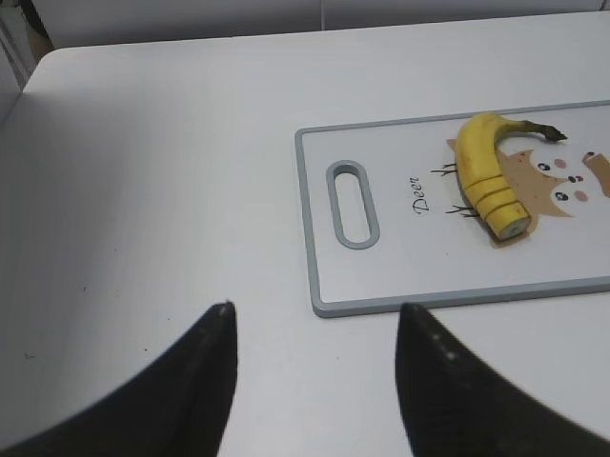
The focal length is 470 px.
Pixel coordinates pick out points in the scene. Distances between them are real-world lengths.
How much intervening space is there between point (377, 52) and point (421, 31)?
0.082m

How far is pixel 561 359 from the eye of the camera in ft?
1.144

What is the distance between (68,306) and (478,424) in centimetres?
39.7

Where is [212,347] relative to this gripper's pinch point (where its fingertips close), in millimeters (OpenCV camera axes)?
(-21, -5, -25)

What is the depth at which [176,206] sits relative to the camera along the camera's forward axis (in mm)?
461

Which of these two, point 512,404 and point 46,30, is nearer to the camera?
point 512,404

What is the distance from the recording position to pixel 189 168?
1.624 feet

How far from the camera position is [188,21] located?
674 millimetres

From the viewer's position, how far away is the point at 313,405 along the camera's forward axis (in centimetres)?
33.3

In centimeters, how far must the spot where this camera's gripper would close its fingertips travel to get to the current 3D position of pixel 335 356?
24.8

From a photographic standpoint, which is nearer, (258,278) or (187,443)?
(187,443)

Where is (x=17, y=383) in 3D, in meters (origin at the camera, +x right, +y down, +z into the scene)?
(-0.216, 0.127, 0.352)

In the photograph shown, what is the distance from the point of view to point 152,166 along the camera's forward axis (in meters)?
0.500

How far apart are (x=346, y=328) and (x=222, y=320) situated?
27.7cm

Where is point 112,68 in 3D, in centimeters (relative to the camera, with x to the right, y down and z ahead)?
(-25.9, -19.3, 62.7)

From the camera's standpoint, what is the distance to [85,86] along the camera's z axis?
60.1cm

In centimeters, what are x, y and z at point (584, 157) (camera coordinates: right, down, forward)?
(28.0, -5.6, 47.8)

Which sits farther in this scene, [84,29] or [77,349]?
[84,29]

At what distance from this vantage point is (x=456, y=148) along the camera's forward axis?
1.528 ft

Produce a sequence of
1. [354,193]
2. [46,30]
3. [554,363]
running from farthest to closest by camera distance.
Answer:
[46,30], [354,193], [554,363]

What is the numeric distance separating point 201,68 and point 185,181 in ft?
0.684

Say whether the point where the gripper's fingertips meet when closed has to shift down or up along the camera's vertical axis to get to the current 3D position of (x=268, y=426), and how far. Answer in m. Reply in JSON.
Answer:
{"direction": "down", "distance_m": 0.115}

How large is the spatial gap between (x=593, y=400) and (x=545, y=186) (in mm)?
202

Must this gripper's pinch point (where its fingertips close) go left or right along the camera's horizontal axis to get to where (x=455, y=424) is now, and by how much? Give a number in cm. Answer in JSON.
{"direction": "right", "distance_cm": 2.2}

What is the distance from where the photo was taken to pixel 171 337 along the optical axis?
0.371 m

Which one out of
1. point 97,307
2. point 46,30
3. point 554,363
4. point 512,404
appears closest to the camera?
point 512,404

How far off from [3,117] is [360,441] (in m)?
0.537
